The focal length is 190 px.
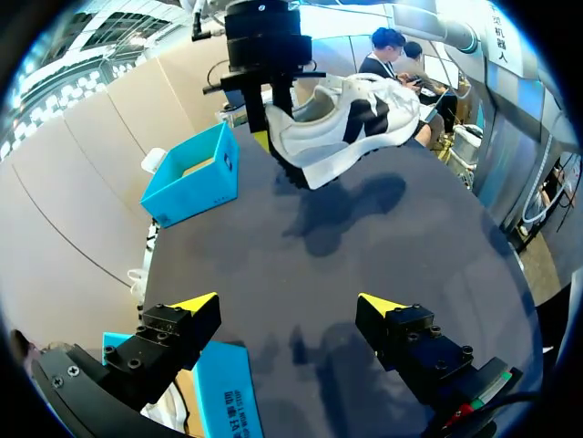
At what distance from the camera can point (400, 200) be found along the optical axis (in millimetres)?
401

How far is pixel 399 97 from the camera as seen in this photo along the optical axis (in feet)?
0.694

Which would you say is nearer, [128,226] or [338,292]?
[338,292]

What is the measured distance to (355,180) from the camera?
479mm

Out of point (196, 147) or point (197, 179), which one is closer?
point (197, 179)

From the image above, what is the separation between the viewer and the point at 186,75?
168.6 cm

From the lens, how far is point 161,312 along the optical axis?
0.065 meters

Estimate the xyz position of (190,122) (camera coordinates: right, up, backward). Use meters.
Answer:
(-1.451, 1.484, -2.288)

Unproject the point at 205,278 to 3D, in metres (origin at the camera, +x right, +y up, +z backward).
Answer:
(-0.197, -0.129, -0.410)

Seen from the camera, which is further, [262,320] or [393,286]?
[262,320]

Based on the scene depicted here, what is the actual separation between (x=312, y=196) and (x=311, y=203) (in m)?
0.022

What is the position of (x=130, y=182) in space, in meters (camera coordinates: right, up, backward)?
(-1.819, 0.467, -1.618)

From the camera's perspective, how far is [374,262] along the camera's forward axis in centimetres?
33.4

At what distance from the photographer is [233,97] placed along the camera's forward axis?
143.1 centimetres

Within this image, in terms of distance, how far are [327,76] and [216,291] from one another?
44.2 centimetres

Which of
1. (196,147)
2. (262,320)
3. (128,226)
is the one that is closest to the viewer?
(262,320)

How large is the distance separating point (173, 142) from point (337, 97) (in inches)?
111.62

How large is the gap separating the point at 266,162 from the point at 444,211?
564 millimetres

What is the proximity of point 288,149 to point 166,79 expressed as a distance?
291.6cm

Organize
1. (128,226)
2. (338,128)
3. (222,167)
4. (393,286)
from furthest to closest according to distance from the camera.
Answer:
(128,226), (222,167), (393,286), (338,128)

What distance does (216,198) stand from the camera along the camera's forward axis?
1.779ft

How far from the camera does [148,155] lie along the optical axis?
55.94 inches

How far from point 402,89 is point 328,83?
0.430 ft
